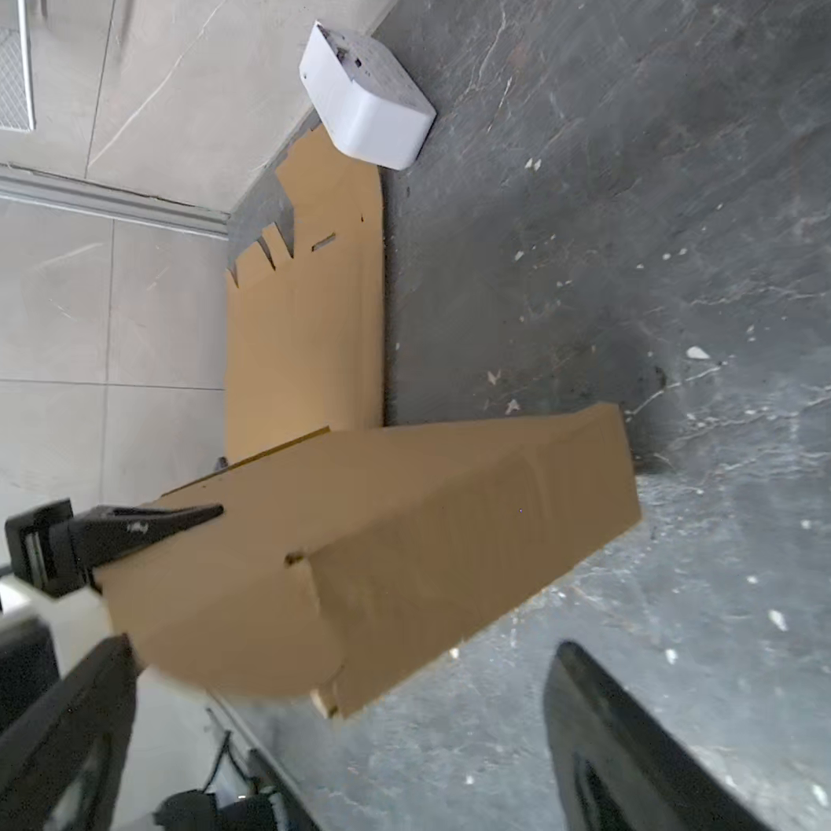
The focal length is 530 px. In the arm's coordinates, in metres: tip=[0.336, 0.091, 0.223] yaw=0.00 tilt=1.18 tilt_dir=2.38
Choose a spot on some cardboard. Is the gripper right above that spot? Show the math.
Cardboard: at (380, 540)
Spot straight below the gripper: (822, 570)
Error right in the image: about -0.055 m
Error up in the image: about 0.014 m
Image right, in the arm's axes = (cos(yaw), sin(yaw)) = (cos(0.00), sin(0.00)) = (1.000, 0.000)
Image up, in the arm's axes = (-sin(yaw), cos(yaw)) = (0.000, 1.000)
Move = error right * image right + error up * image up = -0.055 * (1.000, 0.000) + 0.014 * (0.000, 1.000) = (-0.055, 0.014) m
New position = tip + move = (0.336, 0.091) + (-0.055, 0.014) = (0.281, 0.105) m
Length of the move = sqrt((-0.055)^2 + 0.014^2) = 0.057 m
Lined up (within 0.02 m)? 0.057 >= 0.02, so no
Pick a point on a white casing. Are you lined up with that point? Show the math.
White casing: at (375, 111)
Spot straight below the gripper: (822, 570)
Error right in the image: about -0.186 m
Error up in the image: about 0.280 m
Image right, in the arm's axes = (cos(yaw), sin(yaw)) = (cos(0.00), sin(0.00)) = (1.000, 0.000)
Image up, in the arm's axes = (-sin(yaw), cos(yaw)) = (0.000, 1.000)
Move = error right * image right + error up * image up = -0.186 * (1.000, 0.000) + 0.280 * (0.000, 1.000) = (-0.186, 0.280) m
New position = tip + move = (0.336, 0.091) + (-0.186, 0.280) = (0.150, 0.371) m
Length of the move = sqrt((-0.186)^2 + 0.280^2) = 0.336 m
Lined up (within 0.02 m)? 0.336 >= 0.02, so no
